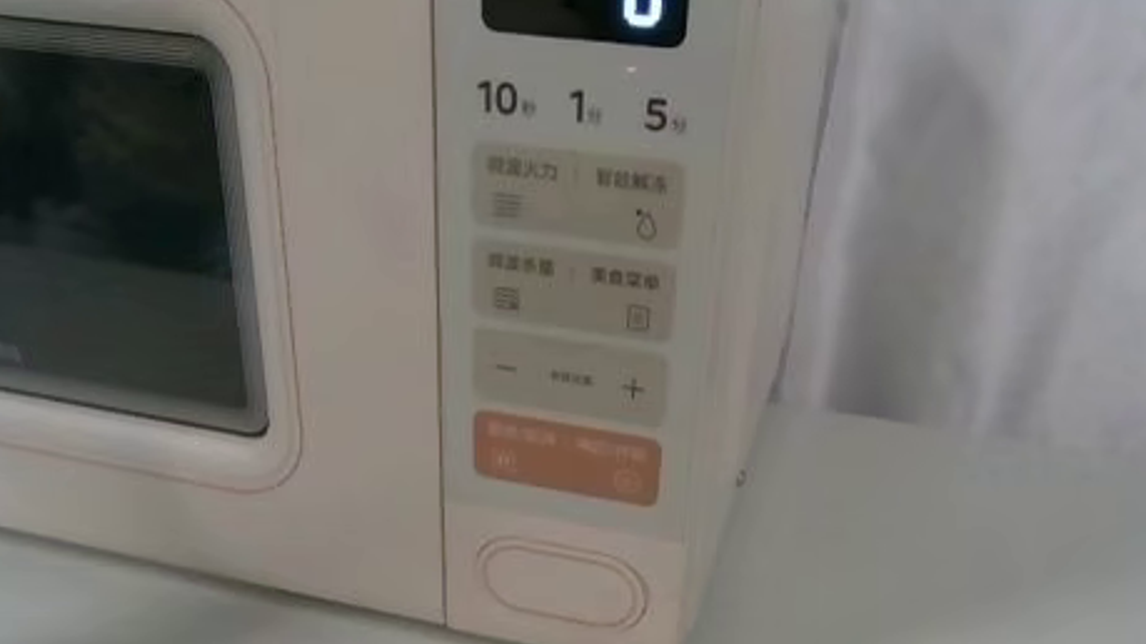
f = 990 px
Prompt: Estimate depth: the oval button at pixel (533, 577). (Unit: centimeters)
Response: 32.2 cm

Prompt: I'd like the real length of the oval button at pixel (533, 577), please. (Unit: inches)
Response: 2.2 in

